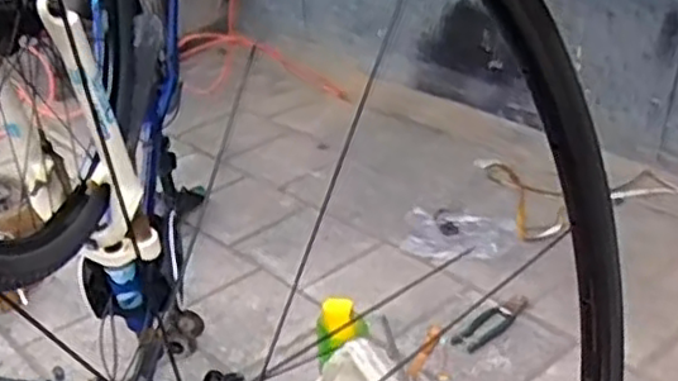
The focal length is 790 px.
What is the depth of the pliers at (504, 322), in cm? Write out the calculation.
Edge pixels: (456, 345), (521, 296)
True span across the view ≈ 15.3 cm
Apparent span = √((521 − 456)² + (345 − 296)²) = 81 px
Distance = focal length × true span ÷ apparent span = 790 × 15.3 ÷ 81 = 149.2 cm
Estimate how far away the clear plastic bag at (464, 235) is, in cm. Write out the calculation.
Edge pixels: (406, 222), (515, 238)
True span across the view ≈ 24.5 cm
Apparent span = √((515 − 406)² + (238 − 222)²) = 110 px
Distance = focal length × true span ÷ apparent span = 790 × 24.5 ÷ 110 = 176.0 cm
